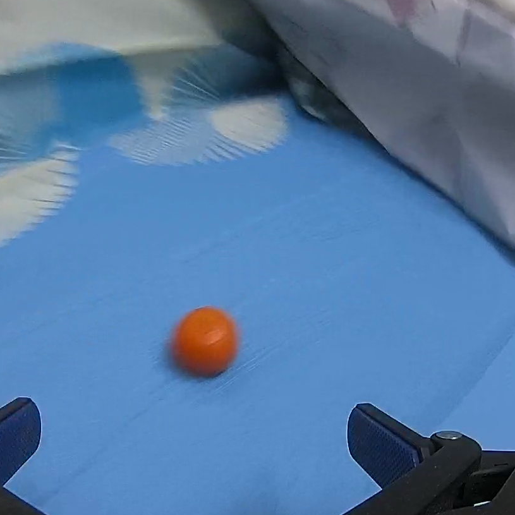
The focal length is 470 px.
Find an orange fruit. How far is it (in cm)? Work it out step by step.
Pixel: (204, 339)
Edge pixels: (204, 306), (204, 377)
Size in pixels = 377 - 306 = 71 px
Real size ≈ 3.9 cm
Distance = focal length · real size / size in pixels = 470 · 3.9 / 71 = 25.8 cm
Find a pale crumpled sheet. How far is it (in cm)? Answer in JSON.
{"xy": [484, 60], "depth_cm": 34.0}
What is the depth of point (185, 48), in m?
0.568
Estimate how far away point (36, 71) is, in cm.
47.6
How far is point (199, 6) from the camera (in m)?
0.558
